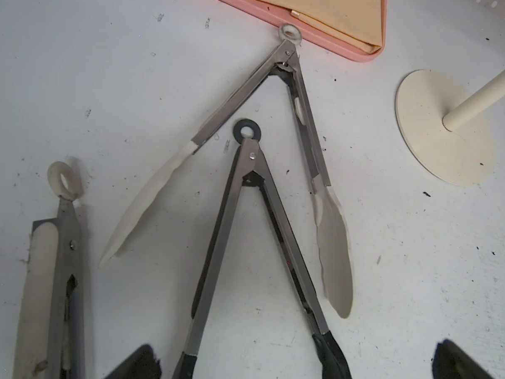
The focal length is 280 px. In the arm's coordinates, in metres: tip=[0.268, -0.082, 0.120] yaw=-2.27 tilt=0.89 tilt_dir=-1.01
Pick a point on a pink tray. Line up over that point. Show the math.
Pink tray: at (277, 15)
Where the gripper would land: (234, 333)
Error right in the image ≈ 0.022 m
Error up in the image ≈ 0.271 m
Image right, in the arm's axes = (cos(yaw), sin(yaw)) = (cos(-2.27), sin(-2.27)) = (-0.644, -0.765)
Image up, in the arm's axes = (-sin(yaw), cos(yaw)) = (0.765, -0.644)
Move = error right × image right + error up × image up = 0.022 × (-0.644, -0.765) + 0.271 × (0.765, -0.644) = (0.193, -0.191) m
New position = tip + move = (0.268, -0.082) + (0.193, -0.191) = (0.461, -0.273) m
Length of the move = √(0.193² + (-0.191)²) = 0.272 m
Lined up to begin with (within 0.02 m)? 0.272 ≥ 0.02, so no
